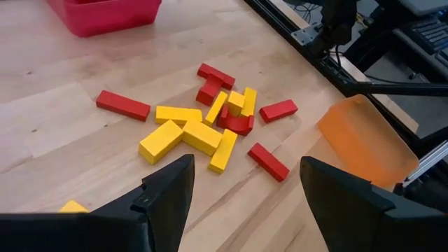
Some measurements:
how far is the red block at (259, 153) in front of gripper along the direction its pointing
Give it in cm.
Around 26 centimeters
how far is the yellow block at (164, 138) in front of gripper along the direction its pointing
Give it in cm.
Around 21 centimeters
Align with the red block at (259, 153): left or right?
Right
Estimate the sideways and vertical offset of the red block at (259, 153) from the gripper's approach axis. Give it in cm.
Right: 5 centimeters and down: 12 centimeters
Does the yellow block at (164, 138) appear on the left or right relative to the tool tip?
Left
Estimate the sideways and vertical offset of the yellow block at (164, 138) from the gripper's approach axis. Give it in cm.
Left: 10 centimeters and down: 7 centimeters
